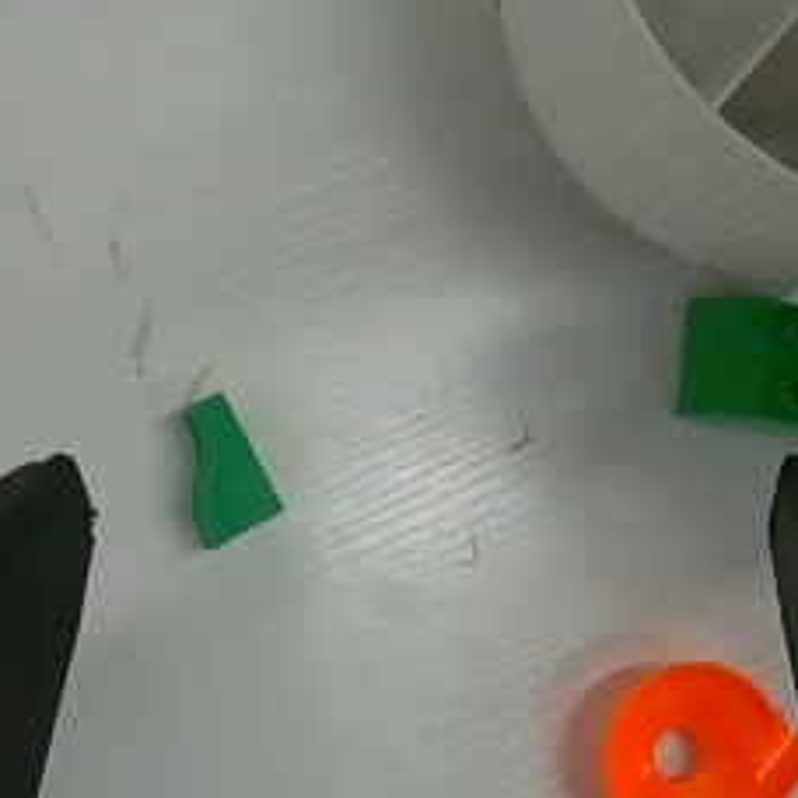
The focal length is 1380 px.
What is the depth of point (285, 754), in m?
0.322
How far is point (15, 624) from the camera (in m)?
0.129
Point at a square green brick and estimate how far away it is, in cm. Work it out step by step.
Position in the image: (771, 362)
Edge pixels: (773, 427), (787, 302)
Size in pixels = √((787 − 773)² + (427 − 302)²) = 126 px
Actual size ≈ 3.2 cm
Distance from the camera = focal length × actual size ÷ size in pixels = 1380 × 3.2 ÷ 126 = 35.0 cm
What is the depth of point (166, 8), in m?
0.343
